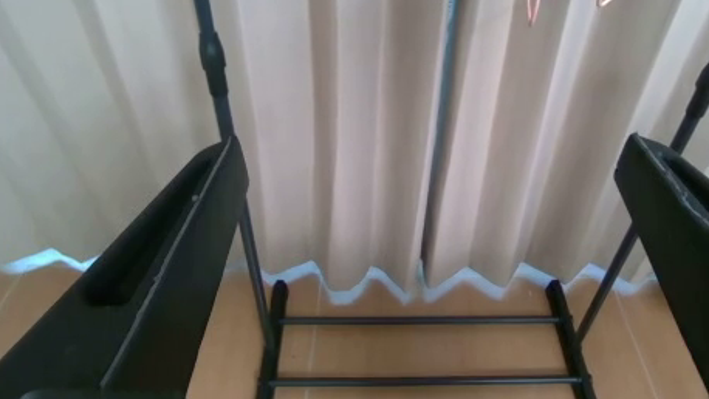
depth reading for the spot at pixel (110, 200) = 1.33 meters
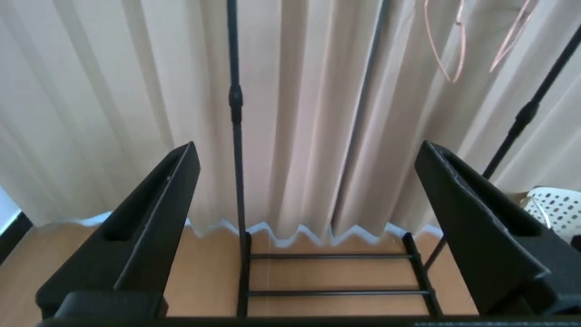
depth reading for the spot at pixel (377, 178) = 1.21 meters
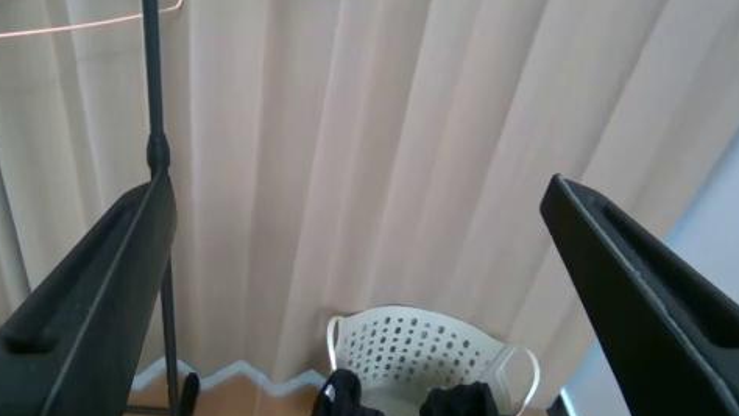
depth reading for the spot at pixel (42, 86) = 0.89 meters
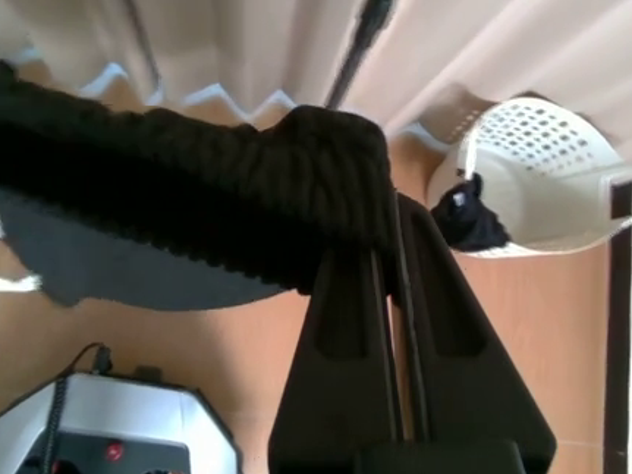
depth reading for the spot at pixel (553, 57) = 0.87 meters
